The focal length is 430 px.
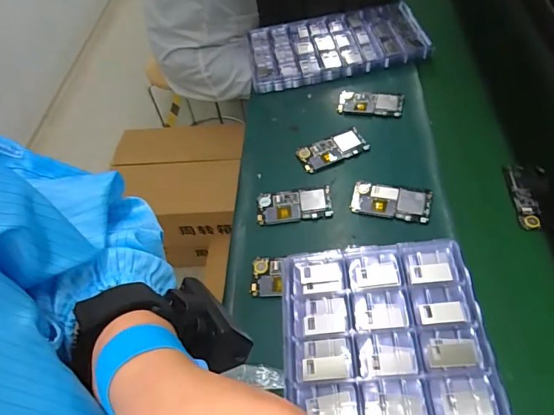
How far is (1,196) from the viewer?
0.635ft

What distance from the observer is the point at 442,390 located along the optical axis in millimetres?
396

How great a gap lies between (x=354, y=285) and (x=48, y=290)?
311 mm

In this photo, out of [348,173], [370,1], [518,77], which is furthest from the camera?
[518,77]

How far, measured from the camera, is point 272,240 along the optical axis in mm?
661

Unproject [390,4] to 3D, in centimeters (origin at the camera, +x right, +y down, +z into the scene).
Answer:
(22.2, -39.9, 82.9)

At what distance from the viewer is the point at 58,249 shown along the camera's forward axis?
225 mm

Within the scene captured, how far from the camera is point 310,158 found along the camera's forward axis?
2.396ft

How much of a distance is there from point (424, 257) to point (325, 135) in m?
0.35

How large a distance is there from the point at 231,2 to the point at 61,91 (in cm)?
60.3

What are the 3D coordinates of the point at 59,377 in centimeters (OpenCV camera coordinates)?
(-10.4, 8.2, 20.9)

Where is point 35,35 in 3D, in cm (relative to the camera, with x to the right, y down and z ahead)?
(-65.3, -46.5, 118.2)

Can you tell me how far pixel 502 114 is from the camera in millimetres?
1166

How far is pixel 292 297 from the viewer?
1.554ft

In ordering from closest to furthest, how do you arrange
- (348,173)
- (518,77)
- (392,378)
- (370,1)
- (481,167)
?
(392,378)
(348,173)
(370,1)
(518,77)
(481,167)

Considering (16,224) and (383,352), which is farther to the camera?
(383,352)

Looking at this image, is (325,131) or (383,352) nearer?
(383,352)

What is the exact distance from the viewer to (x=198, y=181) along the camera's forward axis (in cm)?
120.0

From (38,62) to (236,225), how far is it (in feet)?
2.92

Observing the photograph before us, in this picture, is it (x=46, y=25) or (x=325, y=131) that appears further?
(x=46, y=25)

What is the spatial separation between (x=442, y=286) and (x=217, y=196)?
857 millimetres

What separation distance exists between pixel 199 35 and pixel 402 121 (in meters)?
0.54

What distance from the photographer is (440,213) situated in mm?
634
